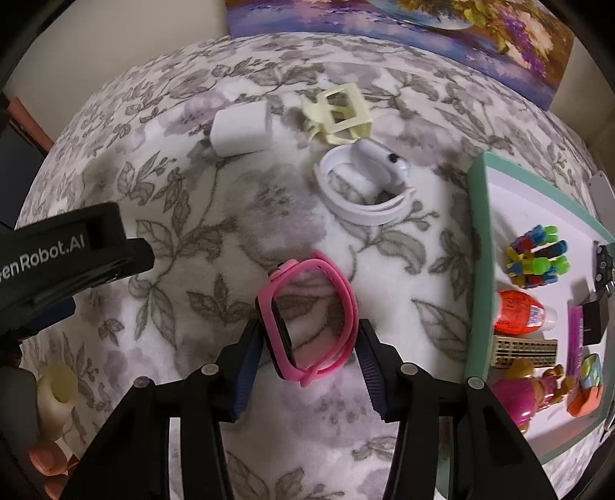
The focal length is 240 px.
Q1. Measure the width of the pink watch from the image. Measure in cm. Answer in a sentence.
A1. It measures about 4.7 cm.

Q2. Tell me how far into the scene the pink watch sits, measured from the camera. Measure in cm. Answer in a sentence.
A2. It's 10.4 cm away.

